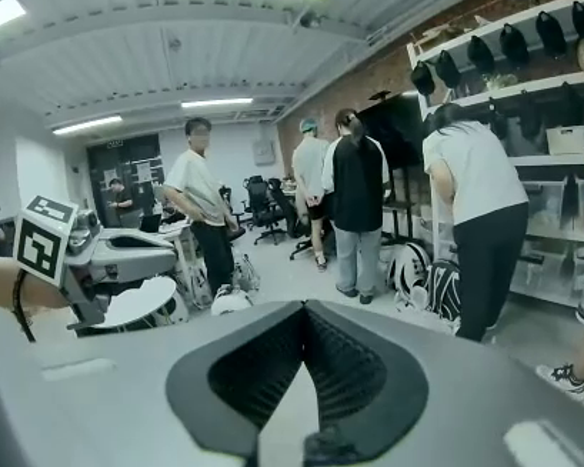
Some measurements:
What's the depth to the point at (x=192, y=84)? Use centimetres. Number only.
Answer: 291
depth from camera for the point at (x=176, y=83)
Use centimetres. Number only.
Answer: 274
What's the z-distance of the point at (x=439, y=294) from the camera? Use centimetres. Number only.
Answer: 125
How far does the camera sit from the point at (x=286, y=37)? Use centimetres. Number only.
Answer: 204
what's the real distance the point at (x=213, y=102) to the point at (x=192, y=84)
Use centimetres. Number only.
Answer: 54
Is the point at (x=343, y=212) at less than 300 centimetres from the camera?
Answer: Yes
